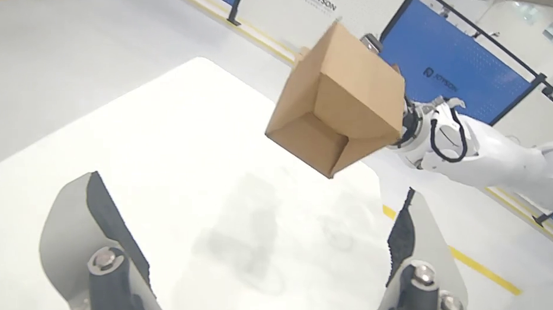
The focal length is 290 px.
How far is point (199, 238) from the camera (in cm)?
38.7
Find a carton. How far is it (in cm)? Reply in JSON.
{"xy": [339, 103], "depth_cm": 20.9}
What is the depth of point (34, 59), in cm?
132.0
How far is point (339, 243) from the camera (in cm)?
52.5
